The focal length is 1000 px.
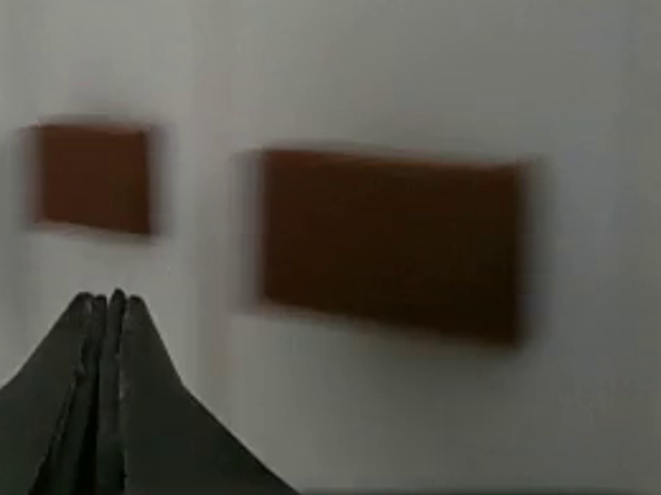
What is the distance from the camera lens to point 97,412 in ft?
0.319

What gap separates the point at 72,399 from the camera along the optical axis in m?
0.098

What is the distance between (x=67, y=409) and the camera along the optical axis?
0.314 ft

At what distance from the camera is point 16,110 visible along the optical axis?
0.207 meters
